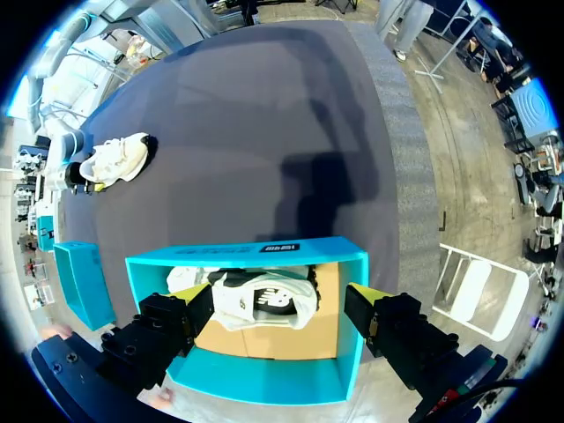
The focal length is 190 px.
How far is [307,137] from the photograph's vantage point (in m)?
0.333

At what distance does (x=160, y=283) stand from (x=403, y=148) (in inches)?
22.72

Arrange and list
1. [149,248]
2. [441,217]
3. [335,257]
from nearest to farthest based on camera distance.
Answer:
1. [335,257]
2. [441,217]
3. [149,248]

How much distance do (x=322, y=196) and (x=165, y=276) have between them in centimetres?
35.9

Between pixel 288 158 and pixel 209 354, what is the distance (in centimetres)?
49.8

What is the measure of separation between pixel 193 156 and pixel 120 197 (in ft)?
0.956

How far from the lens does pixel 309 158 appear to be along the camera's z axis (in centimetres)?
33.3

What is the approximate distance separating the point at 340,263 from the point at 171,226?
364 millimetres

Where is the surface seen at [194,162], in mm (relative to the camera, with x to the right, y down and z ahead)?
(-186, -115, 360)

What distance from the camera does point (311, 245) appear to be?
0.890 feet

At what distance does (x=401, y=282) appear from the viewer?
12.42 inches

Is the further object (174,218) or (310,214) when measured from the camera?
(174,218)

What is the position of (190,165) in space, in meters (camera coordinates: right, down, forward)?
(-0.195, -0.110, 0.361)

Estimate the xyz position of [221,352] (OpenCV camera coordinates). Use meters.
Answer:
(-0.147, 0.340, 0.358)

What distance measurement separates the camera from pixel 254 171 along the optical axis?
346 millimetres

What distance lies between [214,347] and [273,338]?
16.4 cm

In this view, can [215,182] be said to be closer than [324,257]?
No

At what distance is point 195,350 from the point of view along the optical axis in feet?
1.172

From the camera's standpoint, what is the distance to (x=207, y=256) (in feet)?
0.787

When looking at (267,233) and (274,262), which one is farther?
(267,233)

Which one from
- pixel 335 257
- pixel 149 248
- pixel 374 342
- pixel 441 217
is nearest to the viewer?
pixel 374 342

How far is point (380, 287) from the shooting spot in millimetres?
320

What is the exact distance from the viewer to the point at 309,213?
1.098ft
